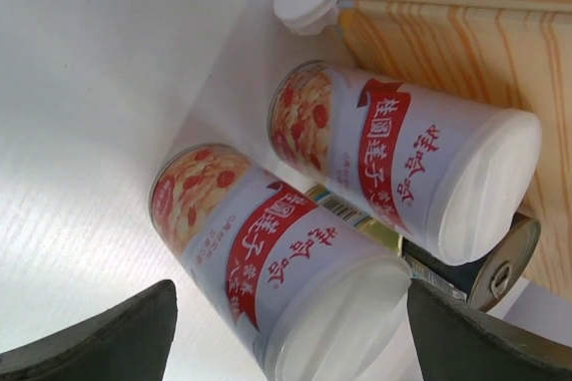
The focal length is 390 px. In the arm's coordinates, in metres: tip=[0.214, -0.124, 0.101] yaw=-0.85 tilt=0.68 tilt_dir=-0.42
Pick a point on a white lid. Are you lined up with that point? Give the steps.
White lid: at (337, 326)
Spot straight below the gripper: (290, 289)
Error right in the picture ≈ 0.001 m
Error up in the picture ≈ 0.002 m
Picture right, in the arm's axes = (cos(yaw), sin(yaw)) = (cos(-0.85), sin(-0.85)) = (0.660, -0.751)
Picture up, in the arm's axes = (-sin(yaw), cos(yaw)) = (0.751, 0.660)
Move = error right × picture right + error up × picture up = 0.001 × (0.660, -0.751) + 0.002 × (0.751, 0.660) = (0.002, 0.001) m
New position = tip + move = (0.214, -0.124) + (0.002, 0.001) = (0.216, -0.123) m
Distance to move = √(0.002² + 0.001²) = 0.002 m
Lined up (within 0.02 m)? 0.002 < 0.02, so yes
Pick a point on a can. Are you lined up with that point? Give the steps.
Can: at (280, 268)
Spot straight below the gripper: (290, 289)
Error right in the picture ≈ -0.008 m
Error up in the picture ≈ 0.018 m
Picture right, in the arm's axes = (cos(yaw), sin(yaw)) = (cos(-0.85), sin(-0.85)) = (0.660, -0.751)
Picture up, in the arm's axes = (-sin(yaw), cos(yaw)) = (0.751, 0.660)
Move = error right × picture right + error up × picture up = -0.008 × (0.660, -0.751) + 0.018 × (0.751, 0.660) = (0.008, 0.018) m
New position = tip + move = (0.214, -0.124) + (0.008, 0.018) = (0.222, -0.106) m
Distance to move = √(0.008² + 0.018²) = 0.01970 m
Lined up (within 0.02 m)? 0.01970 < 0.02, so yes
